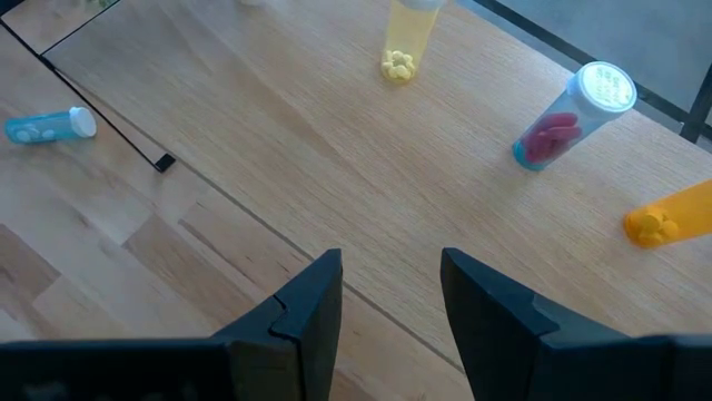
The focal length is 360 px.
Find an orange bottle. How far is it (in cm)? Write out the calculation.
Position in the image: (666, 217)
Edge pixels: (664, 197), (680, 240)
Apparent span = √((680 - 664)² + (240 - 197)²) = 46 px
Actual span ≈ 2.2 cm
Distance from the camera = focal length · actual span / apparent span = 360 · 2.2 / 46 = 17.2 cm
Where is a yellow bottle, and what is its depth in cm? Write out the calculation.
Position in the image: (401, 43)
Edge pixels: (387, 28), (426, 44)
Apparent span = √((426 - 387)² + (44 - 28)²) = 42 px
Actual span ≈ 2.3 cm
Distance from the camera = focal length · actual span / apparent span = 360 · 2.3 / 42 = 19.7 cm
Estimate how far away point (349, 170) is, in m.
0.20
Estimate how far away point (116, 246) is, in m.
0.31
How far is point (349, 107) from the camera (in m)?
0.21
